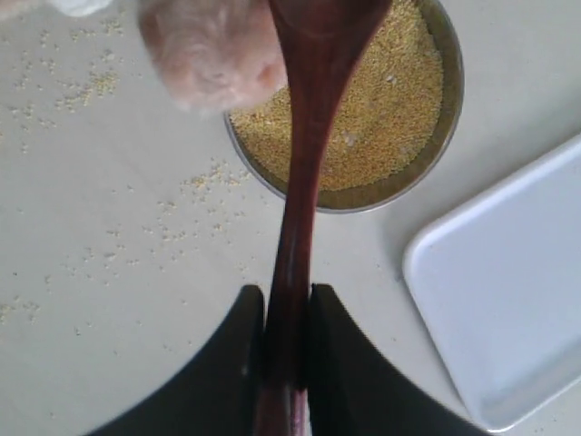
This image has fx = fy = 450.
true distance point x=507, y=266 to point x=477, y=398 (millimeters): 111
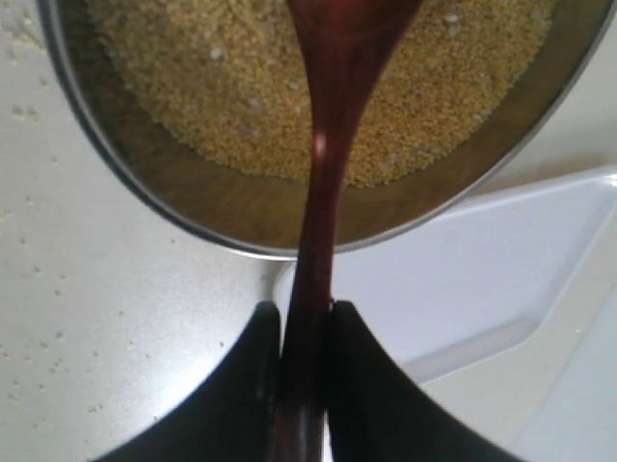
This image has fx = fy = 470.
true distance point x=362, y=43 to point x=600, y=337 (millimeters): 531
